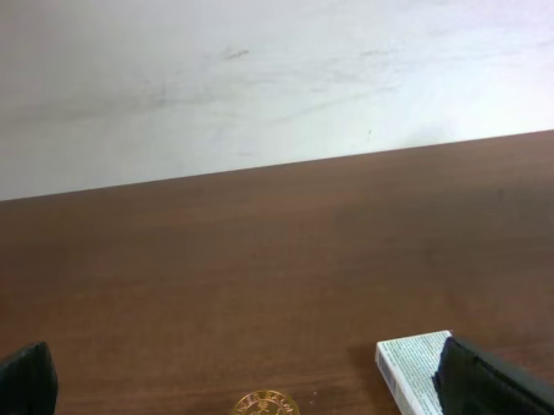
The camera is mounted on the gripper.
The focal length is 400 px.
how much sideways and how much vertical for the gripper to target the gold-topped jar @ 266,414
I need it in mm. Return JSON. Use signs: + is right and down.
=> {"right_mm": 9, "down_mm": 110}
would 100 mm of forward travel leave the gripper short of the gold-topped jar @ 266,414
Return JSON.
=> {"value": false}
